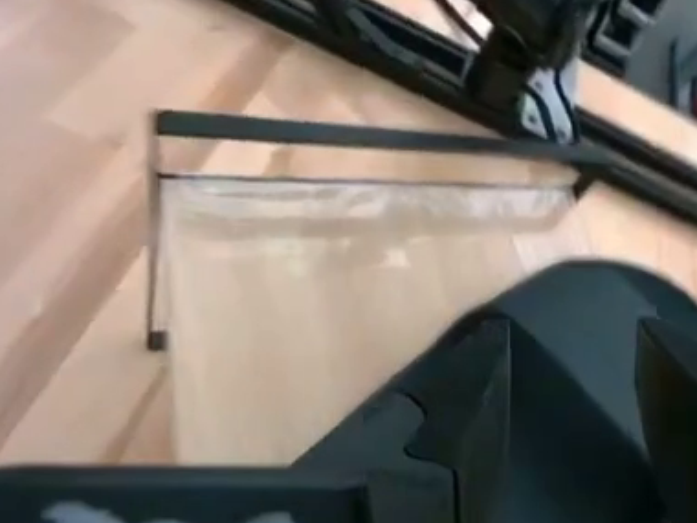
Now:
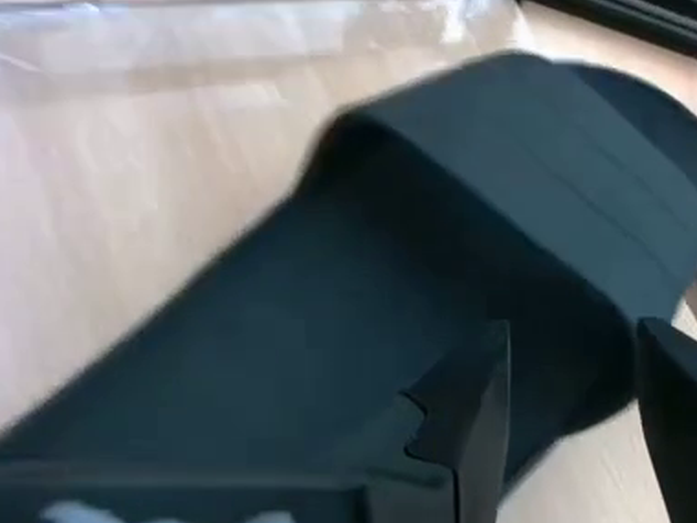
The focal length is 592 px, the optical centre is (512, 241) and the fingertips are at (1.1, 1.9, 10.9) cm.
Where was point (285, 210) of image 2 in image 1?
[420, 363]
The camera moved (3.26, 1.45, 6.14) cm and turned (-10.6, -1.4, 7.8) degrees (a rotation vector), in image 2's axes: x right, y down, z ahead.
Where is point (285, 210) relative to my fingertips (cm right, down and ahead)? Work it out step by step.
In image 1: (420, 363)
Lens distortion: small
Without the rotation = (420, 363) rotated by (10.6, 1.4, -7.8) degrees = (446, 262)
Shift in x = 446 - 285 = 161 px
Pixels from centre = 446 - 512 = -66 px
Depth = (focal length * move right - pixels from centre * move ahead) / shift = (592 * 3.26 - (-66) * 6.14) / 161 = (1929.92 - (-405.24)) / 161 = 2335.16 / 161 = 14.5 cm
Right of the camera = (x - centre x) * depth / focal length = (285 - 512) * 14.5 / 592 = -5.6 cm
Down from the camera = (y - centre y) * depth / focal length = (210 - 241) * 14.5 / 592 = -0.8 cm
From the fingertips = (right, down, depth) - fingertips = (-5.6, -0.8, 14.5) - (1.1, 1.9, 10.9) = (-6.7, -2.7, 3.6) cm
If I closed now, would that point be between the fingertips? no
